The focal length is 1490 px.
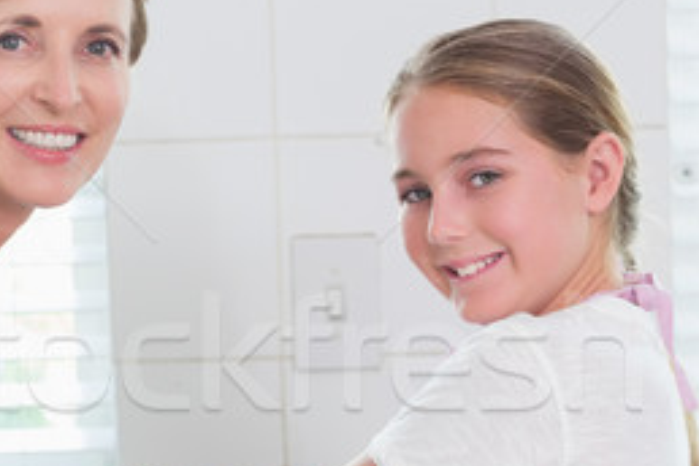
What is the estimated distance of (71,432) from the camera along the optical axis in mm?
1740

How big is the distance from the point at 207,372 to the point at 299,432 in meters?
0.12

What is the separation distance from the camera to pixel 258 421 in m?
1.66

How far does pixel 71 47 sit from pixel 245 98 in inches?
23.5

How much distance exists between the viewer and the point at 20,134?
1.05 meters

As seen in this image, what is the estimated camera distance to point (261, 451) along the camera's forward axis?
1663 millimetres

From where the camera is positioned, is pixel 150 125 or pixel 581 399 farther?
pixel 150 125

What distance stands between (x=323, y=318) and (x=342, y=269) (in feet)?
0.19

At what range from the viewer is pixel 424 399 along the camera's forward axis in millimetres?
951

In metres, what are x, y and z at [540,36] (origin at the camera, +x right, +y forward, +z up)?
(0.13, 1.02, 0.13)

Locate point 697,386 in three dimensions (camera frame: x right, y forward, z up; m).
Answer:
(0.40, 1.75, -0.18)

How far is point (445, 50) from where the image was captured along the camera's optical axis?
3.32 feet

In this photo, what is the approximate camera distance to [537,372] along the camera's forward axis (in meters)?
0.93

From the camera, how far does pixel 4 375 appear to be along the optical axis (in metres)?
1.73

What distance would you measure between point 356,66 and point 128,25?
1.81 ft

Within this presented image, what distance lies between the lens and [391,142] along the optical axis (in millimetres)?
1052

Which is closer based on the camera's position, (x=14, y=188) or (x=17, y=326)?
(x=14, y=188)

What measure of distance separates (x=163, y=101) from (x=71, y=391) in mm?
364

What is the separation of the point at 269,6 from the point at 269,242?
10.1 inches

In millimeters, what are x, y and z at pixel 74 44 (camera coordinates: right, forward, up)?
(-194, 1059, 133)

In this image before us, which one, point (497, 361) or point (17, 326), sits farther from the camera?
point (17, 326)
